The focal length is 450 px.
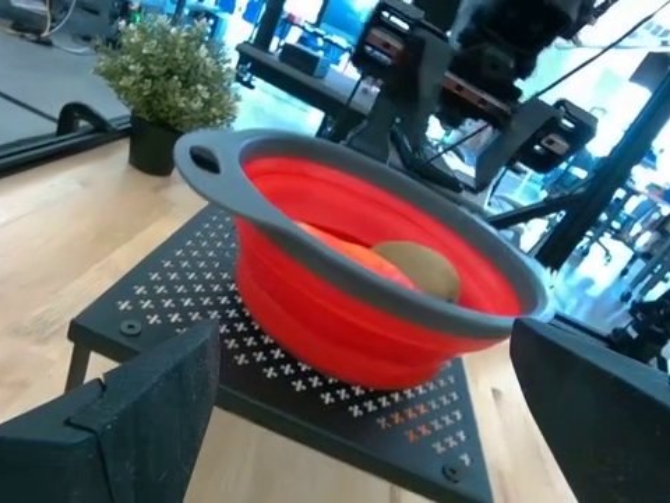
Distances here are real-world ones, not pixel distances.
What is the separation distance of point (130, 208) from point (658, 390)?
1.898 ft

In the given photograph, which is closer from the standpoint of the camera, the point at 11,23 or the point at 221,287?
the point at 221,287

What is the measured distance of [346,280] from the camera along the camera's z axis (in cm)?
17.5

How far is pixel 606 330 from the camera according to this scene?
88.6cm

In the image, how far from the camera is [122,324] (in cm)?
20.6

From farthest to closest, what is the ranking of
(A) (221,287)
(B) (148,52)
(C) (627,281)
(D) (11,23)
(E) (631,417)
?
(C) (627,281)
(D) (11,23)
(B) (148,52)
(A) (221,287)
(E) (631,417)

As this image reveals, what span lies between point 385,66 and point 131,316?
24.5 cm

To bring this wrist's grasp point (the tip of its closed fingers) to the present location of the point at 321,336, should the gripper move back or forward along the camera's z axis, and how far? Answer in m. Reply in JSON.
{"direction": "forward", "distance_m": 0.100}

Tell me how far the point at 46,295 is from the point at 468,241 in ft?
1.15

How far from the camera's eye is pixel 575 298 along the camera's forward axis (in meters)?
3.68

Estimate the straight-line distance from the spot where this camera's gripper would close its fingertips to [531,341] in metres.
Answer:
0.04

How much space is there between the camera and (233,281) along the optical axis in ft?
0.91

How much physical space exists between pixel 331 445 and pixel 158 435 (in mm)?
149

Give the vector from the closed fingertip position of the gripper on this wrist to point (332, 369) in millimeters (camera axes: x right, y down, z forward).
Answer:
(-8, 38, 114)

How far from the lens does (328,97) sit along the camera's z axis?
114.9 cm

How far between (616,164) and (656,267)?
4748 mm

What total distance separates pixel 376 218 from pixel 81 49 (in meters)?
4.80

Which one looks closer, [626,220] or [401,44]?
[401,44]

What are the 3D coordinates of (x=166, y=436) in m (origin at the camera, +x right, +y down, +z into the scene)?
(-0.029, 0.032, 0.077)

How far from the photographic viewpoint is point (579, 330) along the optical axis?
2.721 ft

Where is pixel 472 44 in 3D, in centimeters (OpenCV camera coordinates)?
(9.8, -14.8, 32.6)

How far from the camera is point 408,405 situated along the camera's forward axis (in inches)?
9.76

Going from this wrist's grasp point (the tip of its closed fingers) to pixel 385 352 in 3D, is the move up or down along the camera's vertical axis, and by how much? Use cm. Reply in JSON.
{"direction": "down", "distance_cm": 2.6}

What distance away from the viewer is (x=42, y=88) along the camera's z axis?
2.98 m

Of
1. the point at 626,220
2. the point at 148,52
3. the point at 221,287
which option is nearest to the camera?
the point at 221,287

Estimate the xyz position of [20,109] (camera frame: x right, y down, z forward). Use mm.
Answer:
(-1857, -835, 2595)

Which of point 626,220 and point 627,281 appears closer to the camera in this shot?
point 627,281
